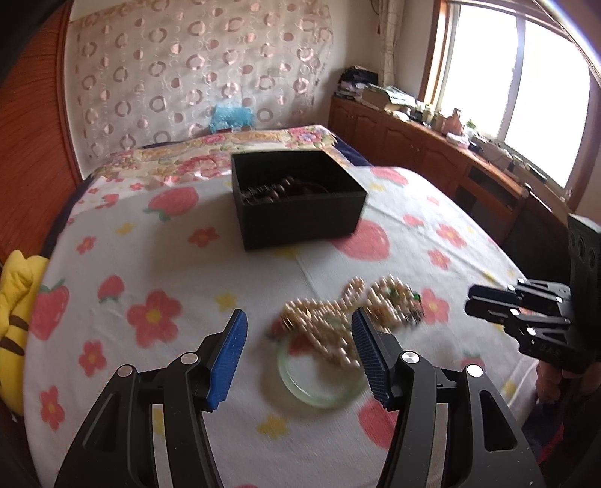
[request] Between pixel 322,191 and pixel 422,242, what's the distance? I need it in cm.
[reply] 14.8 centimetres
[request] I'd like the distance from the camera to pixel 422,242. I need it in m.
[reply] 0.272 metres
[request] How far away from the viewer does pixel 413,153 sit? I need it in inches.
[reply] 52.1 inches
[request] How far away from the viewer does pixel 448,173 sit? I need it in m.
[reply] 1.130 metres
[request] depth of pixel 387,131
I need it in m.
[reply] 1.467 metres
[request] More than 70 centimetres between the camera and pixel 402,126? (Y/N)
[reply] Y
